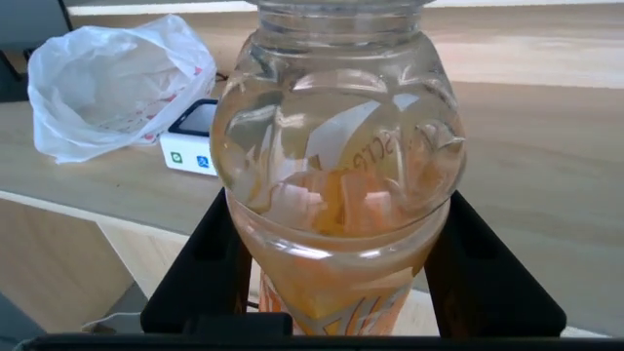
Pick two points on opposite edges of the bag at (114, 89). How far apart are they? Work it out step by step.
Real span: about 32.7 cm
Endpoints: (30, 101), (215, 75)
Apparent span = sqrt((215 - 30)^2 + (101 - 75)^2) = 187 px
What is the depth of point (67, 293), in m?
1.248
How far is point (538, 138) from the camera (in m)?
0.481
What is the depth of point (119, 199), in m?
0.447
